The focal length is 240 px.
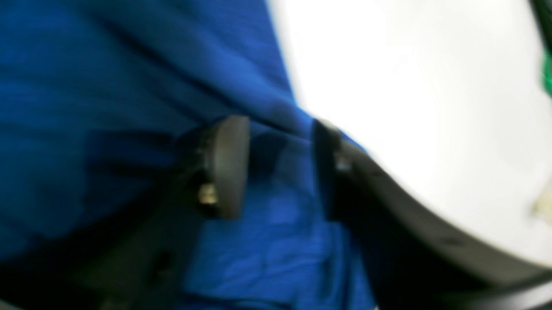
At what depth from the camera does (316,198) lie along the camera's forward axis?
0.182 meters

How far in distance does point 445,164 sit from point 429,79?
8.4cm

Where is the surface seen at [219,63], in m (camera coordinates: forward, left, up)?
(0.141, 0.034, 0.055)

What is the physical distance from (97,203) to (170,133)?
5.2cm

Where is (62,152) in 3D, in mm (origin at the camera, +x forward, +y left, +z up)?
(124, 114, 1)

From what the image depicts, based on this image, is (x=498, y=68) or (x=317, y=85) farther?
(x=498, y=68)

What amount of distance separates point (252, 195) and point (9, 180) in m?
0.130

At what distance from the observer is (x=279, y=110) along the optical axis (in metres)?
0.159

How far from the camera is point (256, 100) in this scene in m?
0.153

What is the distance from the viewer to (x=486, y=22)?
215 mm

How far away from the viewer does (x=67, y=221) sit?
12.0cm

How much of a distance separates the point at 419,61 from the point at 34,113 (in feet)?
0.854

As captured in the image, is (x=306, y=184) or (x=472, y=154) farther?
(x=472, y=154)

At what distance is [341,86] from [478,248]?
144mm

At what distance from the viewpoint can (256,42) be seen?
14.7cm

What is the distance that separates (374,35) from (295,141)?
0.101 metres

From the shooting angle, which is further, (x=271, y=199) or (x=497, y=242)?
(x=497, y=242)

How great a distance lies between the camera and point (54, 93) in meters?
0.119

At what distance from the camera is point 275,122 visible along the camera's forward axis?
16.0cm

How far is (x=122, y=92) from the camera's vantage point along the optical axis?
12.8 cm

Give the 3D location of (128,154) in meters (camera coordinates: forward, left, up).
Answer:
(0.128, 0.080, 0.000)
